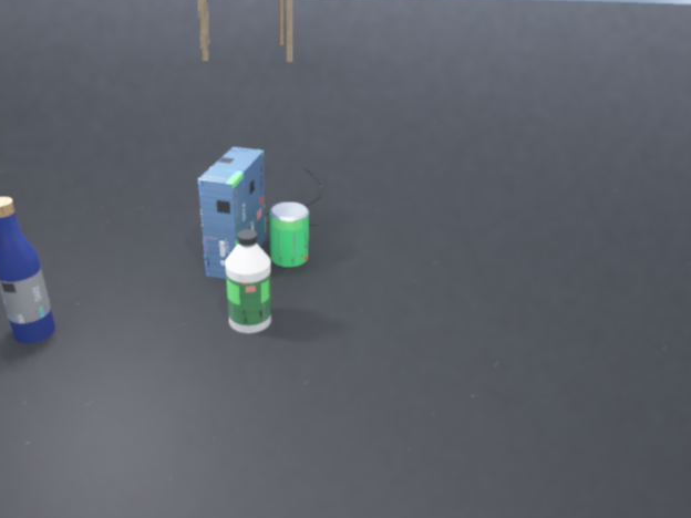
> Roughly how far is the bottle at 248,285 from the point at 267,279 in the actual scene? Use centimeters. A rough figure will do. Reply in plain English.
A string stretched from the bottle at 248,285 to the point at 267,279 would measure 3 cm.
> What's the length of the vector from the point at 403,252 to the can at 289,235? Use centimeters. A rough figure will do. Reply in plain English.
The distance of the point at 403,252 from the can at 289,235 is about 26 cm.
> Which is the far one, the bottle at 248,285 or the point at 207,275? Reply in plain English.
Of the bottle at 248,285 and the point at 207,275, the more distant from the viewpoint is the point at 207,275.
> Calculate the distance from the box at 231,205 to the point at 290,249. Use centimeters. A rough figure will do. Reply in plain English.
Straight-line distance, the box at 231,205 to the point at 290,249: 16 cm.
> Report the point-to-point distance between the point at 263,205 and the point at 207,275. Use centimeters. A rough figure will do. Reply in plain English.
Straight-line distance, the point at 263,205 to the point at 207,275: 18 cm.
